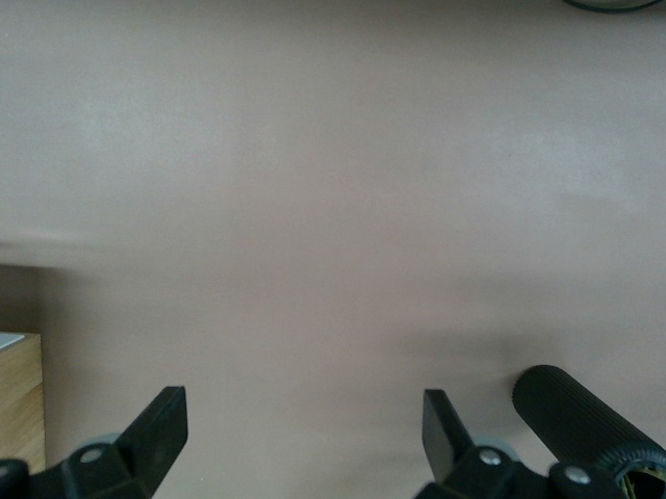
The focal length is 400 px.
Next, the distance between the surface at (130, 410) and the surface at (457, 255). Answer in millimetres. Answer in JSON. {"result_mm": 531}
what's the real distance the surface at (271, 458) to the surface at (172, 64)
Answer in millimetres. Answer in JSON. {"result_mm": 579}
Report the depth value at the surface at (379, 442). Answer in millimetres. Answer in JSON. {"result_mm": 609}
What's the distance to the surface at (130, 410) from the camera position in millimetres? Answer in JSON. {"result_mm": 595}
